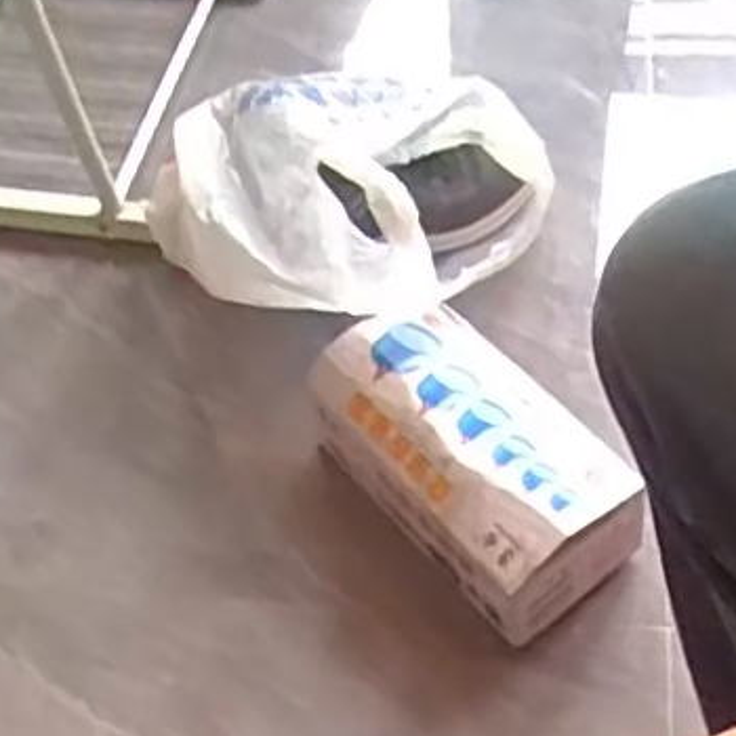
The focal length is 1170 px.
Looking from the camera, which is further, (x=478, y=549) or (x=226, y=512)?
(x=226, y=512)

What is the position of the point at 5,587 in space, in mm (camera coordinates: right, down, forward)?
(-272, 166, 901)

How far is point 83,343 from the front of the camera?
105.7 cm

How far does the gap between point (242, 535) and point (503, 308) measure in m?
0.317

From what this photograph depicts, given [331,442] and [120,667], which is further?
[331,442]

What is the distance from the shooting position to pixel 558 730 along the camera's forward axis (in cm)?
77.8

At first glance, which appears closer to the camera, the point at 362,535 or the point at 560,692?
the point at 560,692

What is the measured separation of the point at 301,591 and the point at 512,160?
48.7cm

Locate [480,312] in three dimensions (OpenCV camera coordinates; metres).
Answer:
(0.102, -0.050, 1.057)

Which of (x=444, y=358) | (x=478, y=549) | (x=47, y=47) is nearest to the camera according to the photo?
(x=478, y=549)

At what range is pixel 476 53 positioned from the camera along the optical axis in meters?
1.233

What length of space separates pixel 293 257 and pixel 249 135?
138 mm

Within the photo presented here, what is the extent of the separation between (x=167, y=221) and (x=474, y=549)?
44.2 centimetres

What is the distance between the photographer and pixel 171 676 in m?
0.832

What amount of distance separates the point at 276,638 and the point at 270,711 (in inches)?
2.37

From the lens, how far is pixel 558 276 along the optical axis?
3.599ft

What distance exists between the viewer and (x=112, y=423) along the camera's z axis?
39.81 inches

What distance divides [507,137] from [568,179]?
0.076 m

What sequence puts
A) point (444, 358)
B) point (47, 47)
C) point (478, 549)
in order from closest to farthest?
1. point (478, 549)
2. point (444, 358)
3. point (47, 47)

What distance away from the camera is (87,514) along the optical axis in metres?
0.947

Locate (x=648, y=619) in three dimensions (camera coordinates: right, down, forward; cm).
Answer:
(20.6, 18.4, 83.7)

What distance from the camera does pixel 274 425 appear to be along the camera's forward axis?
3.236 feet

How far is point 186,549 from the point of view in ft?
3.015
